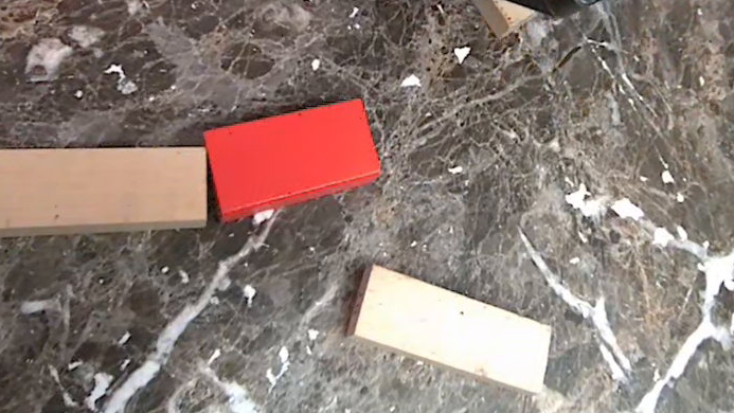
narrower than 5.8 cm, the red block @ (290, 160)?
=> Yes
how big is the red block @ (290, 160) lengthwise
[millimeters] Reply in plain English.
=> Lengthwise, the red block @ (290, 160) comes in at around 61 mm.
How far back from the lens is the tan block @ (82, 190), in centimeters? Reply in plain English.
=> The depth of the tan block @ (82, 190) is 23.6 cm.
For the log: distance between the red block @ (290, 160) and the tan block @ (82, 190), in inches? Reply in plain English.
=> The red block @ (290, 160) and the tan block @ (82, 190) sit about 2.7 in from each other.
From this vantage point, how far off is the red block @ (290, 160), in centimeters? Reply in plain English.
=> The depth of the red block @ (290, 160) is 26.3 cm.
